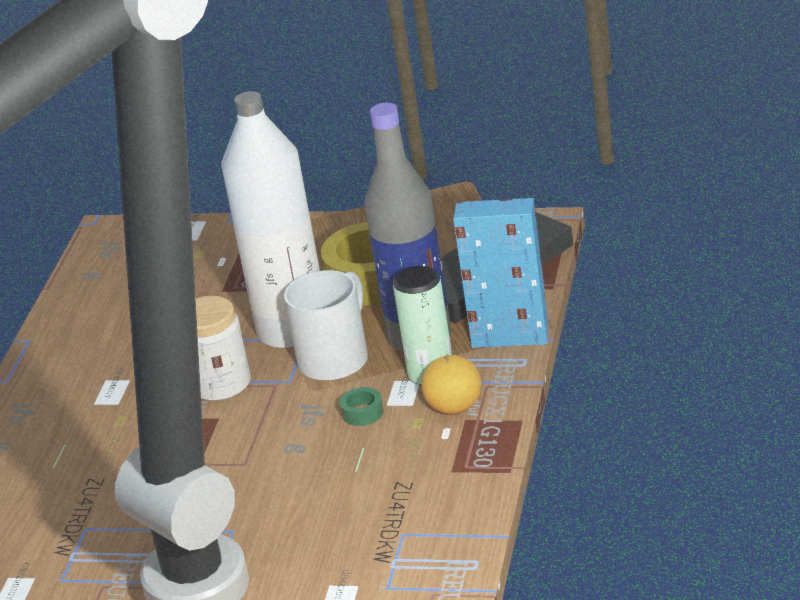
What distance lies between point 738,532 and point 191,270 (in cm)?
161.7

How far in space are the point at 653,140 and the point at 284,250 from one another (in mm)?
2097

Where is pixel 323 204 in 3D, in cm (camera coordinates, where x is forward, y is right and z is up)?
(447.0, -15.5, 19.3)

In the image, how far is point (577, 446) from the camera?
3.697 m

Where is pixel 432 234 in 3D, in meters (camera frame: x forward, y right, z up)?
(2.491, 0.037, 0.074)

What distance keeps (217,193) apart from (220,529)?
7.969ft

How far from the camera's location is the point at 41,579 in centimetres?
230.5

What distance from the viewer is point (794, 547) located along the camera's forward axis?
3413mm

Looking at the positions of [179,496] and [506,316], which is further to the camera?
[506,316]

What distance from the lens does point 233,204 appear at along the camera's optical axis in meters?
2.513

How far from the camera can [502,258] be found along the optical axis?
2.473 m

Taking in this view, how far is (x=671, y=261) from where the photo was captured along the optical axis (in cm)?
412.4

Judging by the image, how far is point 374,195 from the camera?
2.461m

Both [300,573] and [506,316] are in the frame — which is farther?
[506,316]

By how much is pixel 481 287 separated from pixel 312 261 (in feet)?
0.679

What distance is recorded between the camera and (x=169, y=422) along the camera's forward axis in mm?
2117

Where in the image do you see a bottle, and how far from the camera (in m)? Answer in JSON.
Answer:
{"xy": [267, 216], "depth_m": 2.501}

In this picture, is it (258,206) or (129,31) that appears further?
(258,206)
